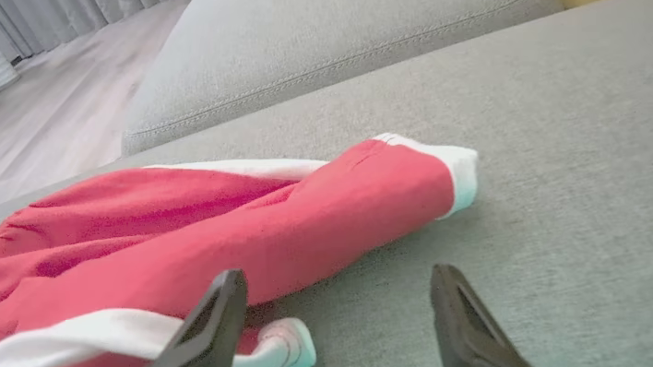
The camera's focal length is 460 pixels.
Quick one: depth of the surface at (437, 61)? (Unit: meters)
0.331 m
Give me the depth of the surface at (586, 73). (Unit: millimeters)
251 mm
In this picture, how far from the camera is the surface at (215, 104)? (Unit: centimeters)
53.9 cm
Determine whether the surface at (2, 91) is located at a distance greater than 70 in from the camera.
yes
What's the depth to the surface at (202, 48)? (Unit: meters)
0.627 m
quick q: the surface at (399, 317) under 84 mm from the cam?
no
